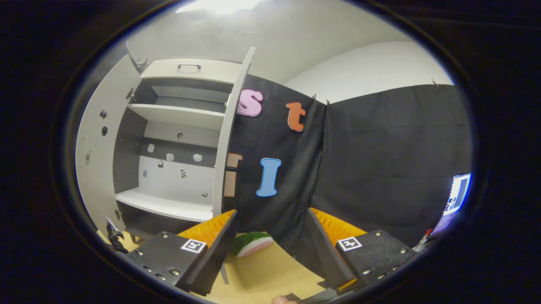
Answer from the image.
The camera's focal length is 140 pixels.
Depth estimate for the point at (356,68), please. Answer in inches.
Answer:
Roughly 36.8 inches
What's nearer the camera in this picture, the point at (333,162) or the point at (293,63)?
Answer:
The point at (333,162)
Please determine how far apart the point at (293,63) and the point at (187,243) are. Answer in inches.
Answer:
Roughly 89.0 inches
